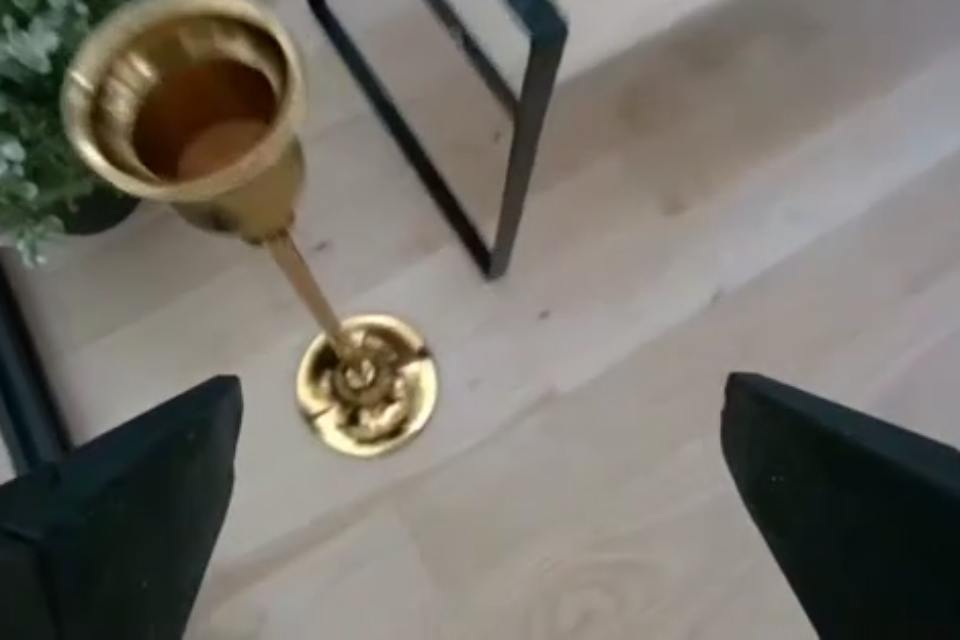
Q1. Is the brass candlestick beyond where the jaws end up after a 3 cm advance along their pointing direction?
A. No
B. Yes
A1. A

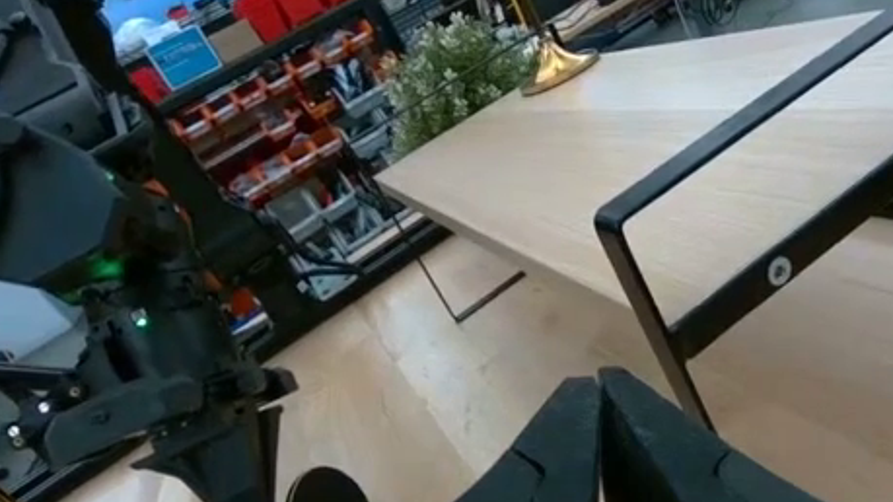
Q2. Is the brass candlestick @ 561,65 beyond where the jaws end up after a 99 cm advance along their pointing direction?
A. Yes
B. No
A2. B

